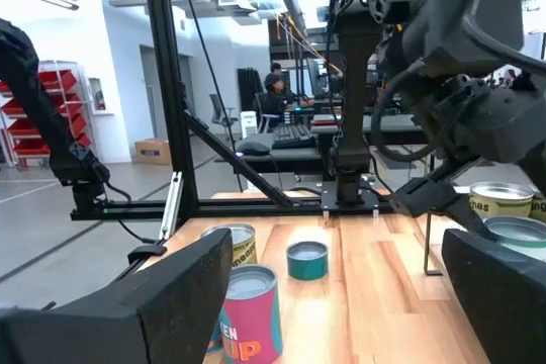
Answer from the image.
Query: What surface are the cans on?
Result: The cans are on a light wooden tabletop.
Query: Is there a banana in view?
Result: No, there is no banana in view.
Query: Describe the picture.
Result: Several colourful cans stand on a wooden table between dark gripper fingers, with black robot arms and a black frame around them and a person sitting at a desk in the background.
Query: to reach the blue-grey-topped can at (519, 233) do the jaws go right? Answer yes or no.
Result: Yes.
